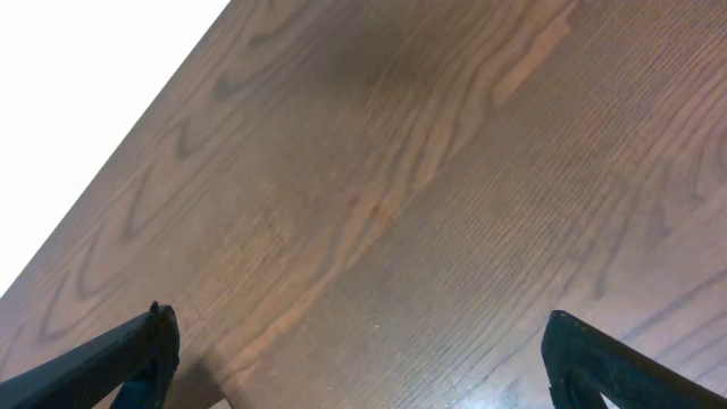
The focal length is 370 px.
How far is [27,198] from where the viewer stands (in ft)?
1.499

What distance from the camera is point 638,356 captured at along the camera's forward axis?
0.069 m

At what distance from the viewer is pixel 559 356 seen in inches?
3.46

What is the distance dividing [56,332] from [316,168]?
0.435 m

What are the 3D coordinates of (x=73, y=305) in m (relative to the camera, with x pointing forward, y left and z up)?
(0.496, 0.390, -0.139)

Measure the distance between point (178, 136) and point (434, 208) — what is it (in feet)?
1.103

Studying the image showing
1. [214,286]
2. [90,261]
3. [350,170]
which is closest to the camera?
[350,170]

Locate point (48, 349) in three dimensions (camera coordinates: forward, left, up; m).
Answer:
(0.501, 0.427, -0.201)

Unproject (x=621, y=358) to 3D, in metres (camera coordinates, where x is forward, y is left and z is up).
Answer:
(0.068, -0.049, -0.029)

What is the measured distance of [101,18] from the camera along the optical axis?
0.374 meters

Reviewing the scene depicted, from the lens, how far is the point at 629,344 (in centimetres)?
30.7

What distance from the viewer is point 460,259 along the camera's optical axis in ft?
1.163

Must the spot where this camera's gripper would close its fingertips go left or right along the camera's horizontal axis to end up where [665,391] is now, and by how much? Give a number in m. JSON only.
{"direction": "right", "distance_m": 0.049}

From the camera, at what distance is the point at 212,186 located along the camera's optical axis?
44.9 centimetres

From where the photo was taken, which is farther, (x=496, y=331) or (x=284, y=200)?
(x=284, y=200)

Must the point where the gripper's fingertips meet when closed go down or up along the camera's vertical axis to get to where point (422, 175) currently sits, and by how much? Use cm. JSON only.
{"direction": "up", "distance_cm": 6.3}

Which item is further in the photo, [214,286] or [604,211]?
[214,286]

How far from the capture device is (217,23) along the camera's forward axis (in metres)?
0.471

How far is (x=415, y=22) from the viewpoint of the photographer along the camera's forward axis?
393mm

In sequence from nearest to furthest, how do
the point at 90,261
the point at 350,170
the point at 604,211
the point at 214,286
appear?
the point at 604,211, the point at 350,170, the point at 214,286, the point at 90,261

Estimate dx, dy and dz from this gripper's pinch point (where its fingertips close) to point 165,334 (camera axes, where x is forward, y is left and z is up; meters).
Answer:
(-0.005, 0.048, 0.002)

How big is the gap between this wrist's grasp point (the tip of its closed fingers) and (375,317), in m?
0.291

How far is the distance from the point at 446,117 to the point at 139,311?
43.9 cm

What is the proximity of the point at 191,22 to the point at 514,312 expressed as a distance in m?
0.488

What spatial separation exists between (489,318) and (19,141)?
52.8cm

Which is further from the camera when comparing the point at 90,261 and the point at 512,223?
the point at 90,261

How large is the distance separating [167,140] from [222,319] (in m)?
0.240
